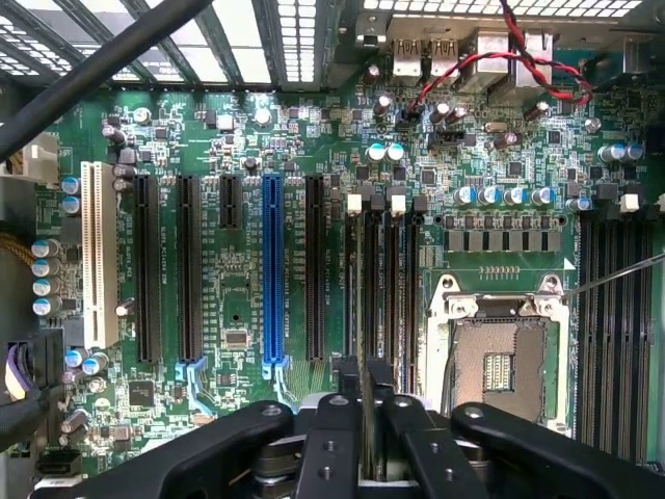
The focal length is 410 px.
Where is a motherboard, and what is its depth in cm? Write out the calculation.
Position in the image: (245, 241)
Opposite edges: (35, 285), (587, 259)
Apparent size = sqrt((587 - 35)^2 + (285 - 259)^2) = 553 px
Physical size: about 27.6 cm
Distance = focal length * physical size / apparent size = 410 * 27.6 / 553 = 20.5 cm
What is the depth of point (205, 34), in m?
0.15
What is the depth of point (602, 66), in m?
0.20
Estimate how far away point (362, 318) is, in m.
0.21
